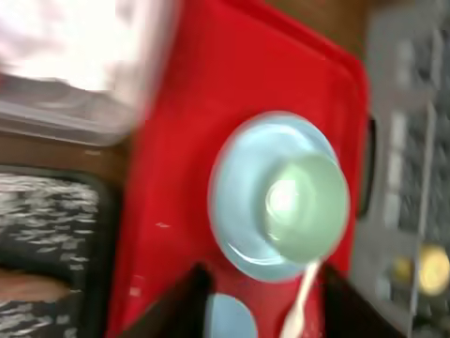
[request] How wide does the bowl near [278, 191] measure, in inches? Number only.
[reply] 6.1
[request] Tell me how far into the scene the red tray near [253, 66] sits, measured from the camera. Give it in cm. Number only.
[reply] 33.3
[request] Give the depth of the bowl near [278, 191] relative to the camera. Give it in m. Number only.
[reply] 0.359
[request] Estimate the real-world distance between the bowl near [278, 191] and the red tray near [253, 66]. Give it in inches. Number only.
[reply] 5.7
